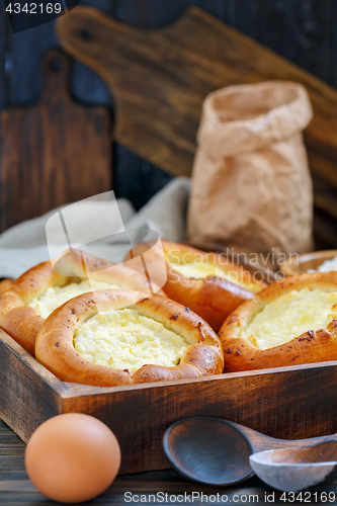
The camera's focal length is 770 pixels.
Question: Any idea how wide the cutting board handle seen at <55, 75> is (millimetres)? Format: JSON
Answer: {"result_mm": 31}

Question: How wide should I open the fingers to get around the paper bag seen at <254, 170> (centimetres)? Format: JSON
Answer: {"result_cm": 12.6}

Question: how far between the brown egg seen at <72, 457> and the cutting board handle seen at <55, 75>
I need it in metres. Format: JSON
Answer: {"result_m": 0.688}

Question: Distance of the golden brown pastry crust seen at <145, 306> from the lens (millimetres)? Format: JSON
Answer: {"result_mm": 514}

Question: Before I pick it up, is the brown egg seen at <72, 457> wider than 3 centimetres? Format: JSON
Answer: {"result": true}

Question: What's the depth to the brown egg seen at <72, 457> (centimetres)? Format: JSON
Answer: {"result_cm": 39.9}

